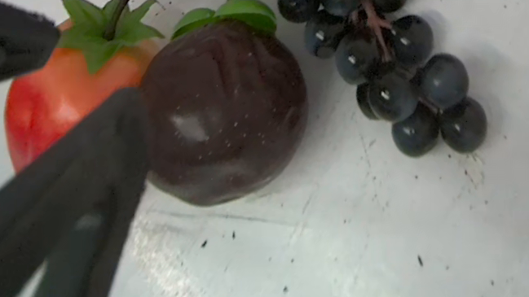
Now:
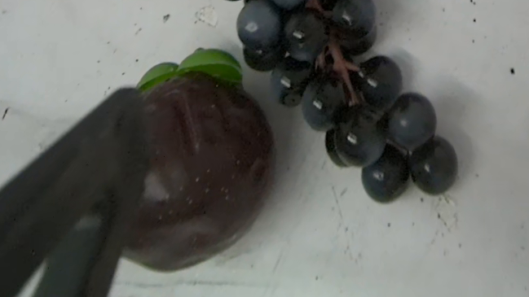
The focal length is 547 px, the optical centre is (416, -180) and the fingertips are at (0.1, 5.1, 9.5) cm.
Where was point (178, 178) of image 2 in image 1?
[217, 121]
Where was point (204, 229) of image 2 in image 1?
[241, 170]
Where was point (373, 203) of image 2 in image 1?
[402, 156]
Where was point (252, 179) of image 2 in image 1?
[286, 126]
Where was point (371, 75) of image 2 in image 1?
[403, 33]
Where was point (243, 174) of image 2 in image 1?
[278, 121]
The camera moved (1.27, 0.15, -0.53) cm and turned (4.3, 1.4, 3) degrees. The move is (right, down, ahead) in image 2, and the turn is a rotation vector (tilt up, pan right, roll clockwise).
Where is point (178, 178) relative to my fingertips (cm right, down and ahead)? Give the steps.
In image 1: (217, 121)
Lens distortion: small
Corrected for the turn = (217, 121) rotated by (-4.3, -1.4, -3) degrees = (210, 191)
Shift in x = 210 - 178 = 32 px
Pixels from centre = 210 - 416 = -206 px
Depth = (focal length · move right - pixels from centre · move ahead) / shift = (547 · 1.27 - (-206) · (-0.53)) / 32 = (694.69 - 109.18) / 32 = 585.51 / 32 = 18.3 cm
Right of the camera ≈ -8.0 cm
Down from the camera ≈ 11.2 cm
Offset = (right, down, depth) - fingertips = (-8.0, 11.2, 18.3) - (0.1, 5.1, 9.5) = (-8.1, 6.1, 8.8) cm
If I closed now, would that point be between the fingertips? no
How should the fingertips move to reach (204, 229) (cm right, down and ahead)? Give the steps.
In image 1: (241, 170)
Lens distortion: small
Corrected for the turn = (241, 170) rotated by (-4.3, -1.4, -3) degrees = (237, 244)
Shift in x = 237 - 204 = 33 px
Pixels from centre = 237 - 416 = -179 px
Depth = (focal length · move right - pixels from centre · move ahead) / shift = (547 · 1.27 - (-179) · (-0.53)) / 33 = (694.69 - 94.87) / 33 = 599.82 / 33 = 18.2 cm
Right of the camera ≈ -7.0 cm
Down from the camera ≈ 12.8 cm
Offset = (right, down, depth) - fingertips = (-7.0, 12.8, 18.2) - (0.1, 5.1, 9.5) = (-7.1, 7.7, 8.7) cm
If I closed now, would that point be between the fingertips? no
